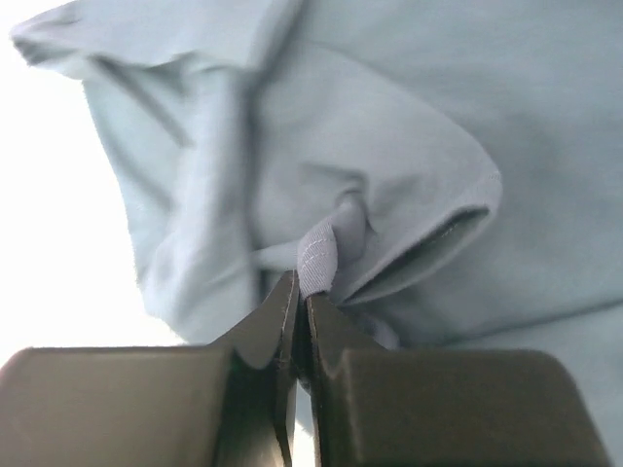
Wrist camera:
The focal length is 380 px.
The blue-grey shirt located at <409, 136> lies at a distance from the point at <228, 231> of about 96 millimetres.
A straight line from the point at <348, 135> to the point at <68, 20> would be 210 millimetres long.
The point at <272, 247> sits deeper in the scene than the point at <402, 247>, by 34 millimetres.
